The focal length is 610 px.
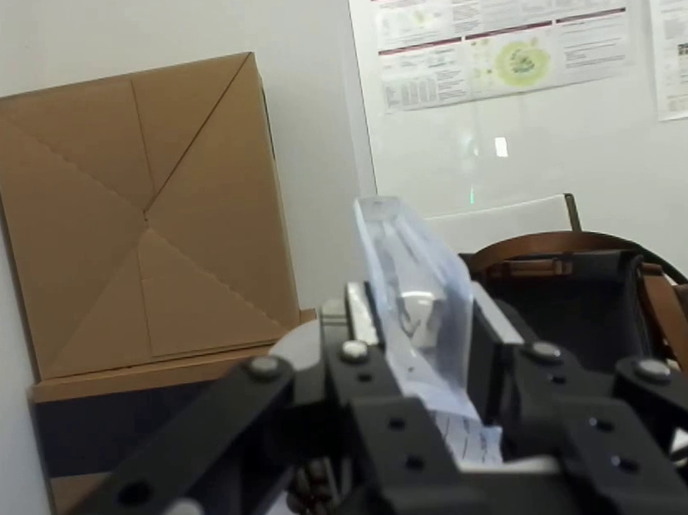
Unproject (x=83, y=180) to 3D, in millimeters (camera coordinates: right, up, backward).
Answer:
(-533, 158, -1212)

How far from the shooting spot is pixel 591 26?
222.2 centimetres

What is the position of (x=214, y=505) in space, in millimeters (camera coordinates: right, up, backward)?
(-20, -38, -93)

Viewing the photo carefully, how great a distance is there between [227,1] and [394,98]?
90.9 centimetres

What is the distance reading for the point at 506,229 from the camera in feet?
5.855

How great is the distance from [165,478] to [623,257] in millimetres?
1355

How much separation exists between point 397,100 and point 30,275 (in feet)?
4.695

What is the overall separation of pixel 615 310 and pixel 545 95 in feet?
3.892

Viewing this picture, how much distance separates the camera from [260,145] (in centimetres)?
121.7

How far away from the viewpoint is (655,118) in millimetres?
2271

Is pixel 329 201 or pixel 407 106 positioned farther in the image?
pixel 407 106

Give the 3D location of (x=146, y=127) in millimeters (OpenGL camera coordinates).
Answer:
(-400, 264, -1207)

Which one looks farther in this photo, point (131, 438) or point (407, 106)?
point (407, 106)

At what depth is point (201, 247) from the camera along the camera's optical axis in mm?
1230

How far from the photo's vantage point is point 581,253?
136.3cm

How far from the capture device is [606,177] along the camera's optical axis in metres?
2.270

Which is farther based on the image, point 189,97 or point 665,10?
point 665,10

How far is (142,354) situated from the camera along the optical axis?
4.083ft

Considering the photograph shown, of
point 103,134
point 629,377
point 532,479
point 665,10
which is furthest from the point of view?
point 665,10

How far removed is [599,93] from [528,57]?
0.285 meters

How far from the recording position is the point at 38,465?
1.222 m

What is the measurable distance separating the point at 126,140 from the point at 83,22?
1.399 feet

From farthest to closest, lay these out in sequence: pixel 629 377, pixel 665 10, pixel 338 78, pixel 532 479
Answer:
1. pixel 665 10
2. pixel 338 78
3. pixel 629 377
4. pixel 532 479
